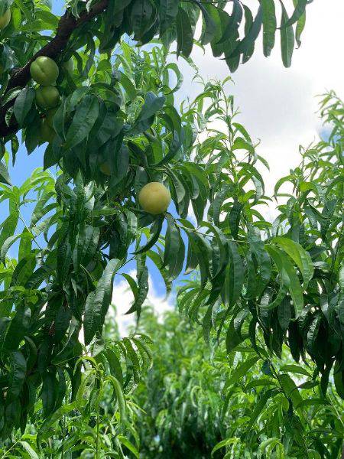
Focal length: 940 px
(1) To pick up the green peach at (154, 198), how wide is it across in feet? Digits only.
Solution: 0.2
